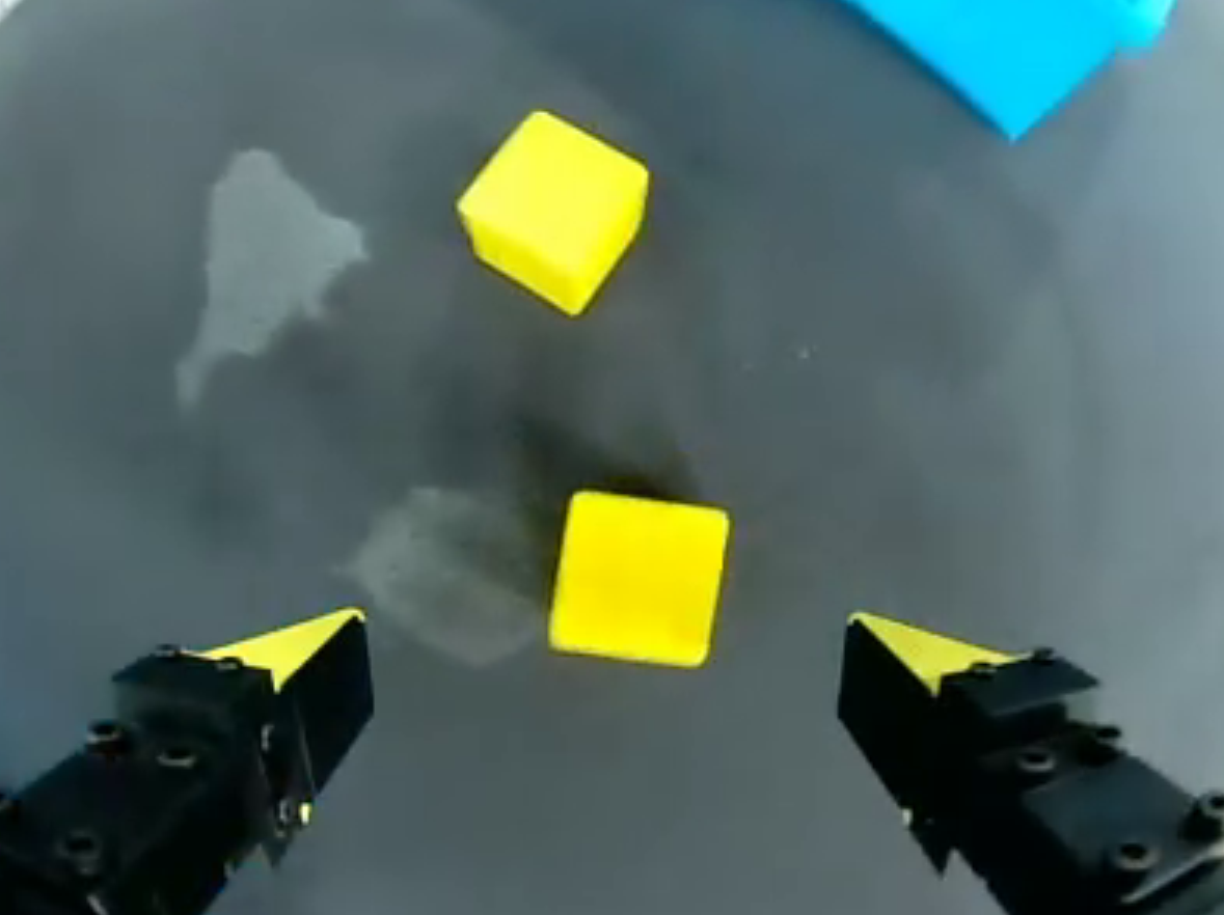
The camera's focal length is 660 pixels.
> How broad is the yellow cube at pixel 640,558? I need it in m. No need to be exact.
Approx. 0.03 m
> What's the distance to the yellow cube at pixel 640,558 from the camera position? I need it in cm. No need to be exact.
Approx. 12 cm
